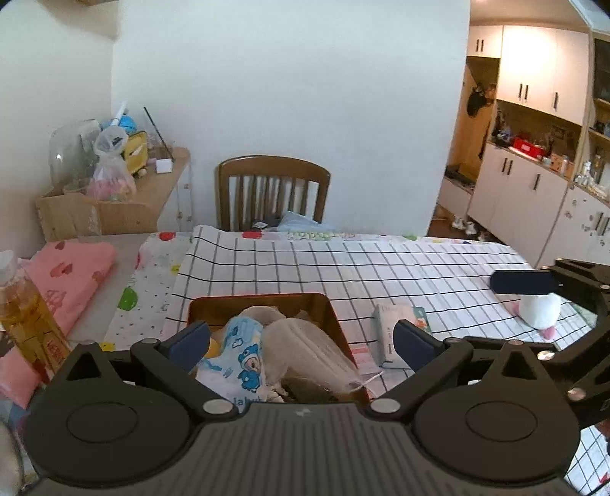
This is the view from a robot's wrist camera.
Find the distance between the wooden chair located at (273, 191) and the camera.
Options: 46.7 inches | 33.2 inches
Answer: 46.7 inches
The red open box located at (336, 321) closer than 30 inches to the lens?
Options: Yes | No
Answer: Yes
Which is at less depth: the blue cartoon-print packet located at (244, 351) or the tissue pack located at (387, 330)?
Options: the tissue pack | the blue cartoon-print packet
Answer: the blue cartoon-print packet
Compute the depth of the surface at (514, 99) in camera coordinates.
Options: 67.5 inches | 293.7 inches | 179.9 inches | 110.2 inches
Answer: 67.5 inches
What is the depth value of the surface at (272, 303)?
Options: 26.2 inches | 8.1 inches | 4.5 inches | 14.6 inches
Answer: 14.6 inches
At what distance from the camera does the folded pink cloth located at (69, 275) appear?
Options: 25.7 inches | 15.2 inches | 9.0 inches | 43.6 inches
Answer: 15.2 inches
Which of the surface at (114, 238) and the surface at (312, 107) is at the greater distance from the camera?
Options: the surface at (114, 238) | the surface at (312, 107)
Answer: the surface at (312, 107)
